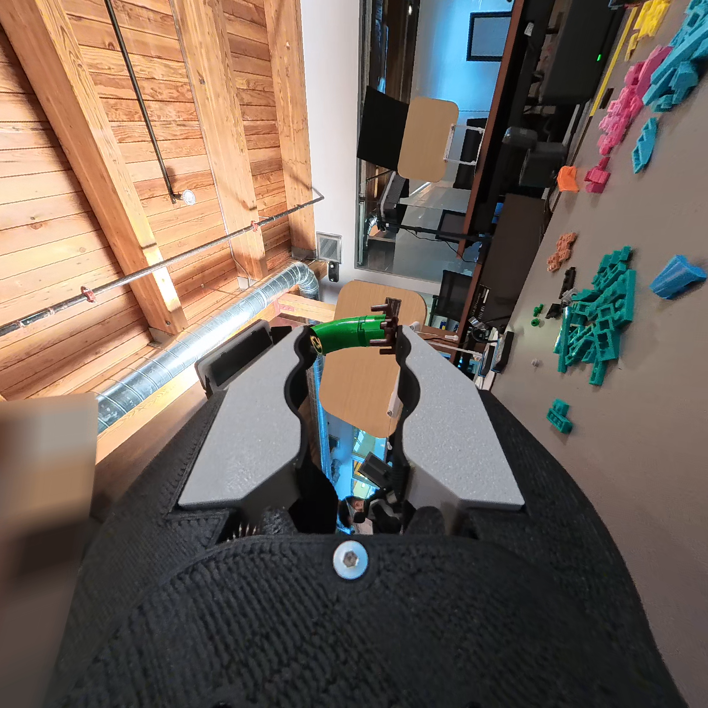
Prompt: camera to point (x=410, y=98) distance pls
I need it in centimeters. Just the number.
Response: 328.1

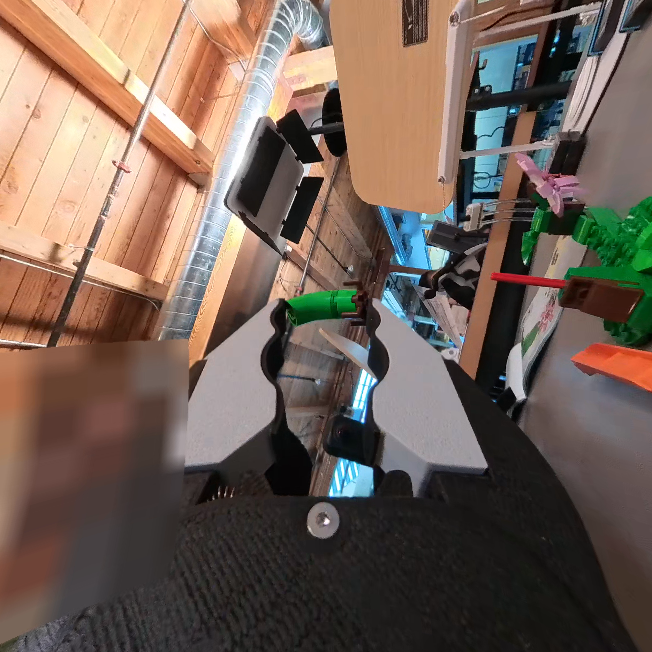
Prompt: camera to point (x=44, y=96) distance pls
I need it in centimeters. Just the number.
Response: 180.9

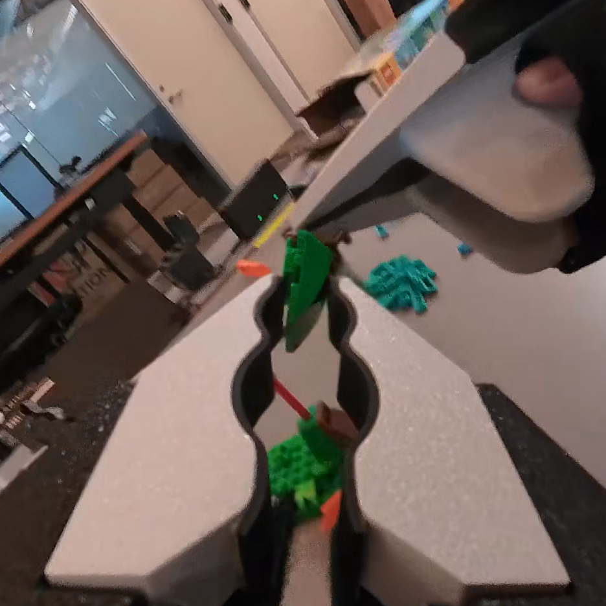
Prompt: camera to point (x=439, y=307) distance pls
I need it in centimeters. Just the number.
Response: 33.8

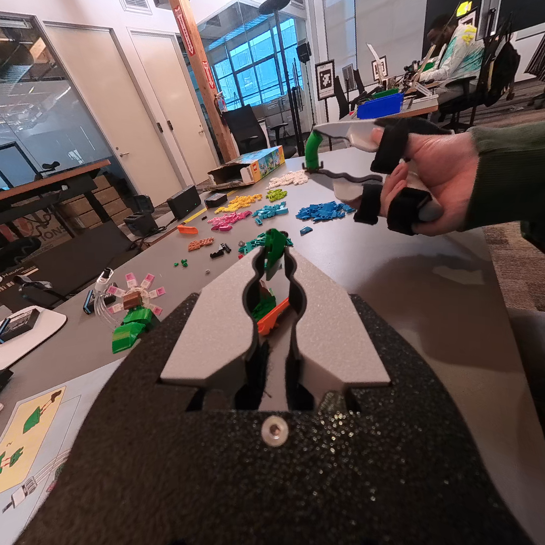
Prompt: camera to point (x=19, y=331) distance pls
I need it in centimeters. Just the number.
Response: 33.6

